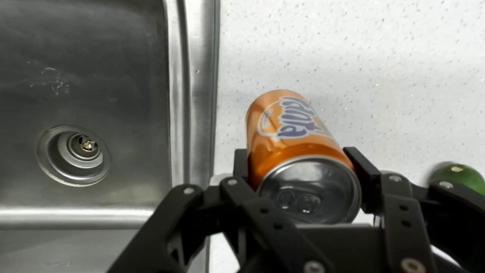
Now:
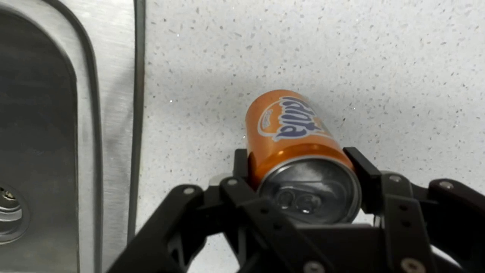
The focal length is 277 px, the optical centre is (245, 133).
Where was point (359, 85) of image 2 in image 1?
out of view
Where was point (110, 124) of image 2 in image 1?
[195, 42]
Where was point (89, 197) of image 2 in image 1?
[179, 110]
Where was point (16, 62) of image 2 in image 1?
[92, 19]
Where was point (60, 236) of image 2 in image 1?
[136, 174]
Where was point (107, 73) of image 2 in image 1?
out of view
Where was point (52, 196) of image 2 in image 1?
[127, 139]
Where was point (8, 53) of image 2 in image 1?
[86, 11]
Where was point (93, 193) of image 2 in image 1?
[182, 106]
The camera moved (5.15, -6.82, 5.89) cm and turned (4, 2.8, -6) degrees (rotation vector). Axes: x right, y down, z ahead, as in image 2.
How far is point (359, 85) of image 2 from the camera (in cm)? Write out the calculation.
Same point in image 1: out of view, so can't triangulate
Estimated depth ≈ 22.7 cm
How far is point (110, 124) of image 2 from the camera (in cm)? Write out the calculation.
Same point in image 1: (195, 42)
Lens distortion: small
Corrected for the turn = (195, 42) rotated by (-4, -2.8, 6) degrees = (191, 57)
Parallax in x = 191 − 110 = 81 px
Pixels from centre = 191 − 245 = -54 px
Depth = (focal length × move right − pixels from centre × move ahead) ÷ parallax = (277 × 5.15 − (-54) × 5.89) ÷ 81 = (1426.55 − (-318.06)) ÷ 81 = 1744.61 ÷ 81 = 21.5 cm
